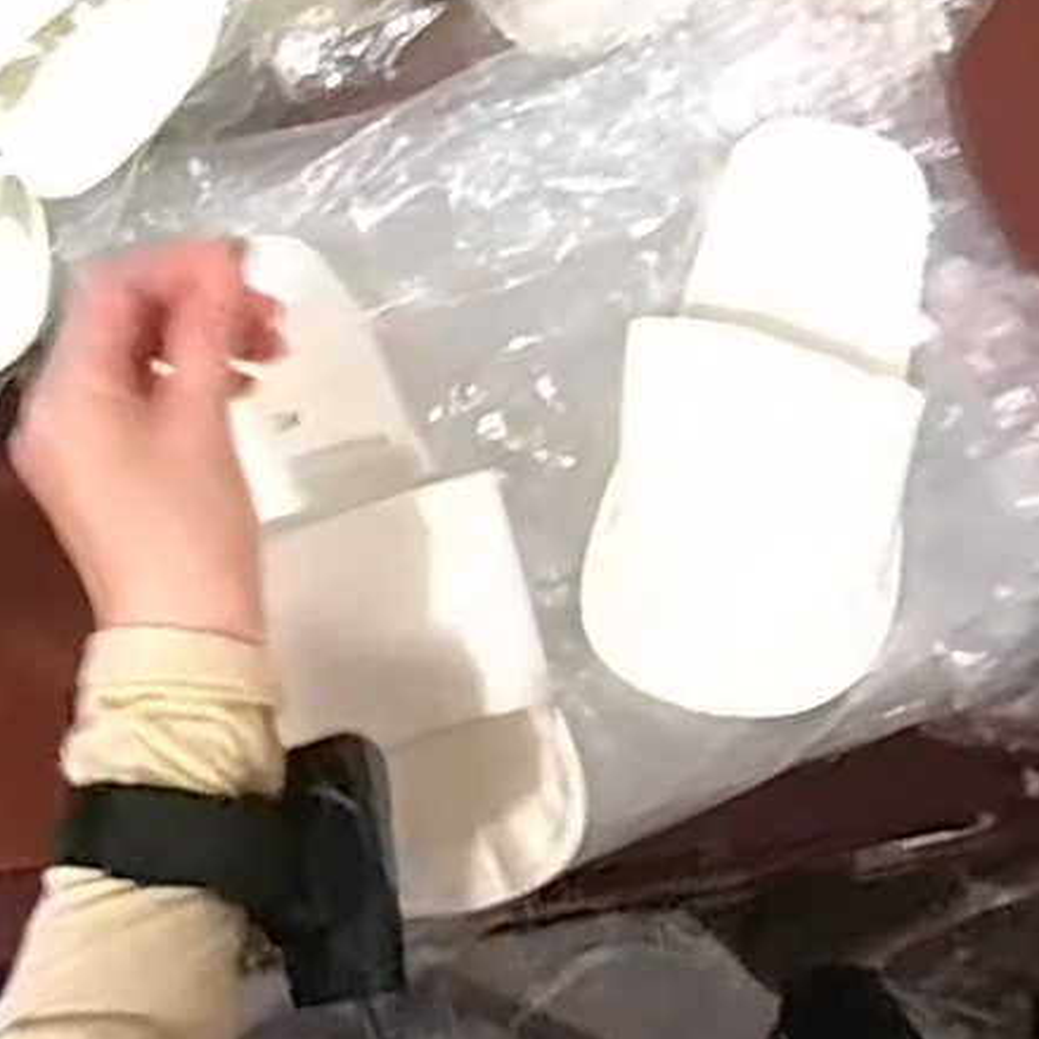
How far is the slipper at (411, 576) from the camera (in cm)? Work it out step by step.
Edges: (282, 234), (478, 910)
True size parallel to the image plane ~ 26.2 cm
Size in pixels = sqrt((478 - 282)**2 + (910 - 234)**2) = 704 px
Focal length ~ 1430 px
Distance from the camera = focal length * true size / size in pixels = 1430 * 26.2 / 704 = 53.2 cm
